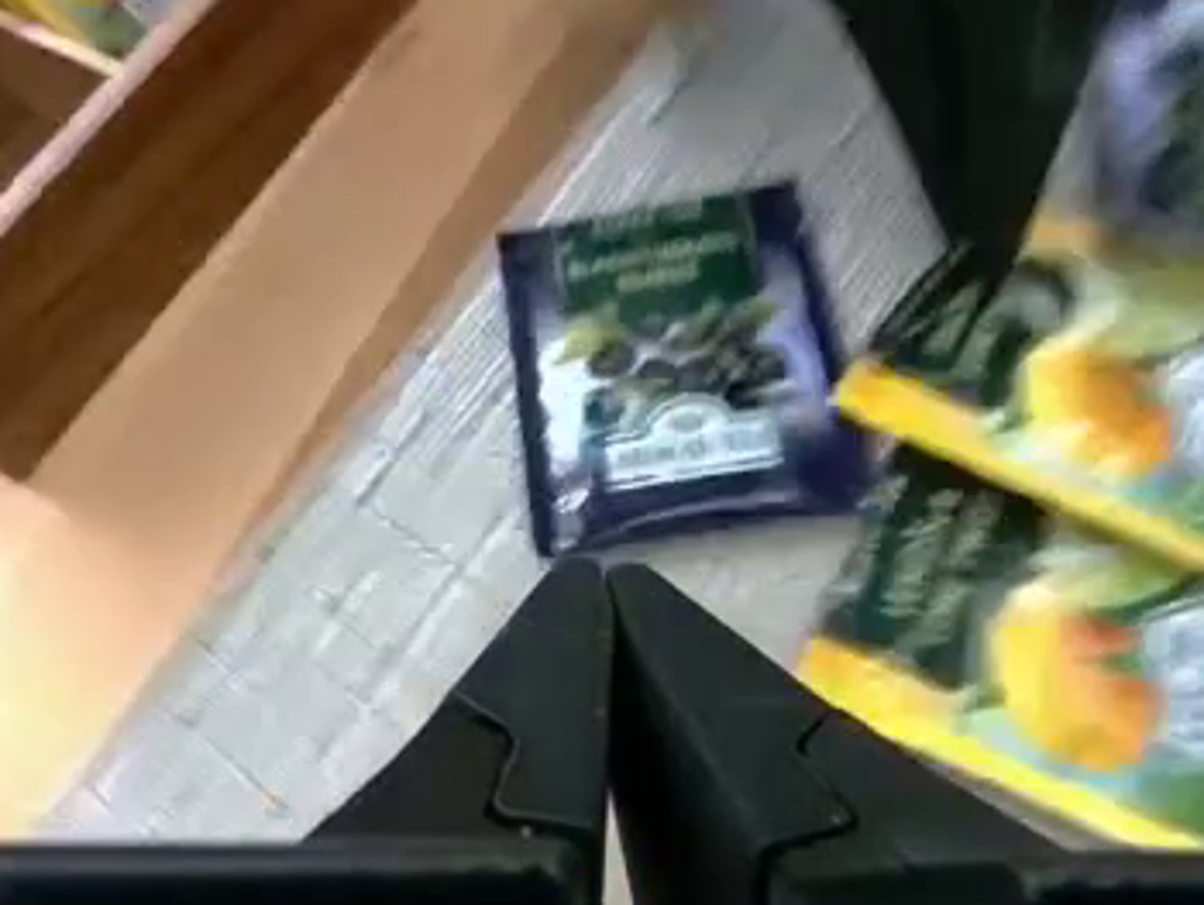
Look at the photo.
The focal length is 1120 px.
The breadth of the blue sachet at (665, 366) is about 67 millimeters.
The scene depth at the wooden tray at (98, 180) is 245 millimeters.
The camera sees the blue sachet at (665, 366) at a depth of 234 millimeters.
